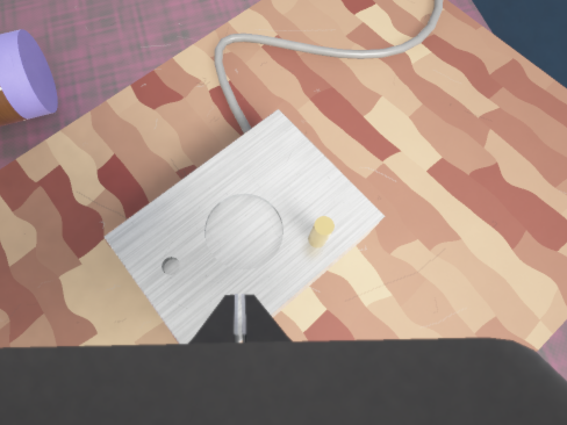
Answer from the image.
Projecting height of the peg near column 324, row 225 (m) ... 0.02
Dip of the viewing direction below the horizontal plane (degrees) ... 71
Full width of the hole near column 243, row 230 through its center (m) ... 0.04
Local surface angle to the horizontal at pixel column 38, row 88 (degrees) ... 90
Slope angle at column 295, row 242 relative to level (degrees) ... 0
